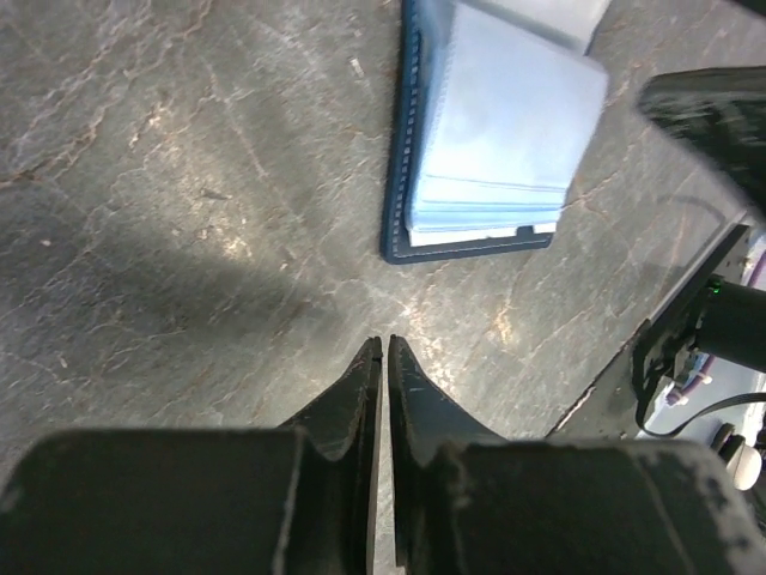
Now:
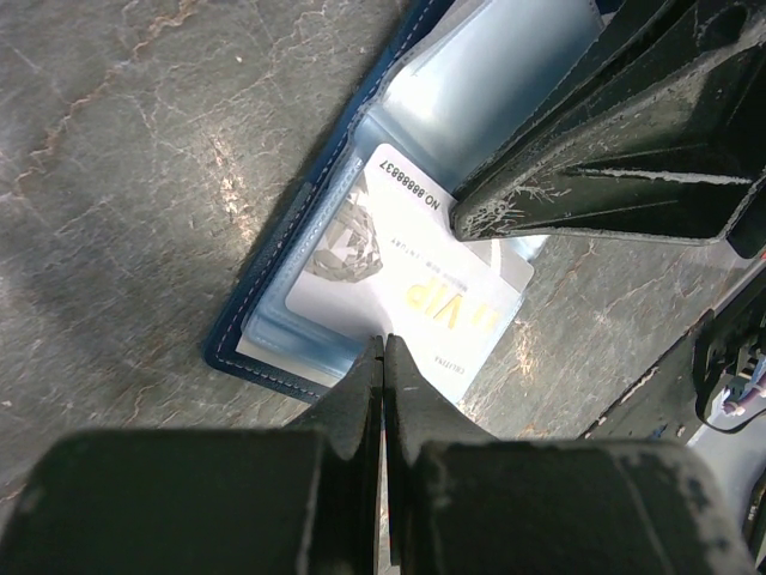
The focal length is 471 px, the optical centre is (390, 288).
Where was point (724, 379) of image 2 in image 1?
[663, 383]
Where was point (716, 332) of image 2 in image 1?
[653, 340]
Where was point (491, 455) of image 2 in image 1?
on the gripper
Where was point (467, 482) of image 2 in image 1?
on the gripper
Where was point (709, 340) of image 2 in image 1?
[645, 350]
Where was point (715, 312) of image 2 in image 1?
[651, 320]
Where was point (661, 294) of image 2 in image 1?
[591, 322]
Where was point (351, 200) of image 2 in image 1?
moved
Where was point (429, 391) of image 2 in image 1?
on the gripper
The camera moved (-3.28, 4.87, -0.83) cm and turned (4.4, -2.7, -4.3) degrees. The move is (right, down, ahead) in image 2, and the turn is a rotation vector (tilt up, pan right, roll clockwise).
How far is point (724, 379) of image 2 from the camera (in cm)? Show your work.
In image 1: (663, 383)
Lens distortion: small
Without the rotation = (663, 383) rotated by (-4.4, 2.7, 4.3) degrees = (690, 447)
Shift in y = 447 − 379 = 68 px
Pixels from centre = 447 − 288 = 159 px
Depth = (focal length × move down − pixels from centre × move ahead) ÷ shift = (471 × 4.87 − 159 × (-0.83)) ÷ 68 = (2293.77 − (-131.97)) ÷ 68 = 2425.74 ÷ 68 = 35.7 cm
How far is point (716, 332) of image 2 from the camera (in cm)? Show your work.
In image 1: (653, 340)
Lens distortion: small
Without the rotation = (653, 340) rotated by (-4.4, 2.7, 4.3) degrees = (680, 400)
Shift in y = 400 − 332 = 68 px
Pixels from centre = 400 − 288 = 112 px
Depth = (focal length × move down − pixels from centre × move ahead) ÷ shift = (471 × 4.87 − 112 × (-0.83)) ÷ 68 = (2293.77 − (-92.96)) ÷ 68 = 2386.73 ÷ 68 = 35.1 cm
